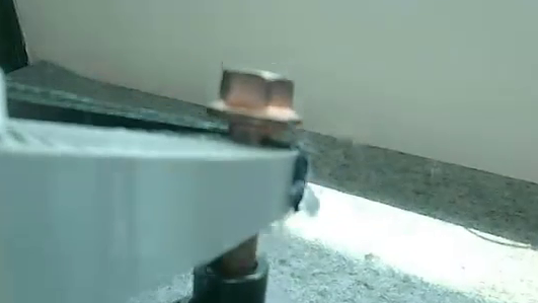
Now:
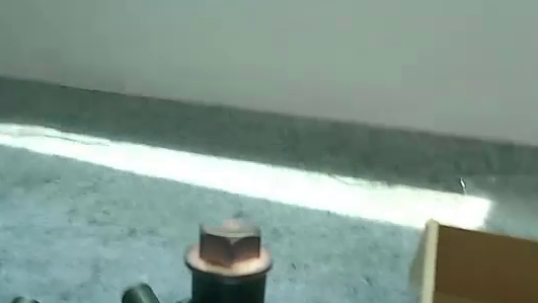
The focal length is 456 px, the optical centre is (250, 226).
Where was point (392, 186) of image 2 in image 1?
[537, 250]
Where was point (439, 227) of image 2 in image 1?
out of view
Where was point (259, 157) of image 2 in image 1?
[389, 200]
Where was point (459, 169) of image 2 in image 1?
out of view
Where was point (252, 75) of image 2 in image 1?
[388, 117]
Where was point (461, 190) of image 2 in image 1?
out of view
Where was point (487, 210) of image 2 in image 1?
out of view
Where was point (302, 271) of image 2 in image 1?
out of view
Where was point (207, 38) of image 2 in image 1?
[347, 77]
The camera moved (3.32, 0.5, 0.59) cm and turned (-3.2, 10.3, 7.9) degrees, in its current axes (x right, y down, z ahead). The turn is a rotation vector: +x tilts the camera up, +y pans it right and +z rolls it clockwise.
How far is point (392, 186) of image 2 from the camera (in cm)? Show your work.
In image 1: (537, 250)
Lens distortion: small
Corrected for the turn = (537, 250) rotated by (3.2, -10.3, -7.9) degrees = (432, 193)
Parallax in x = 432 - 392 = 40 px
Pixels from centre = 432 - 250 = 182 px
Depth = (focal length · move right - pixels from centre · move ahead) / parallax = (456 · 3.32 - 182 · 0.59) / 40 = (1513.92 - 107.38) / 40 = 1406.54 / 40 = 35.2 cm
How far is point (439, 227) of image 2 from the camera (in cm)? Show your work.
In image 1: out of view, so can't triangulate
Depth ≈ 23.9 cm
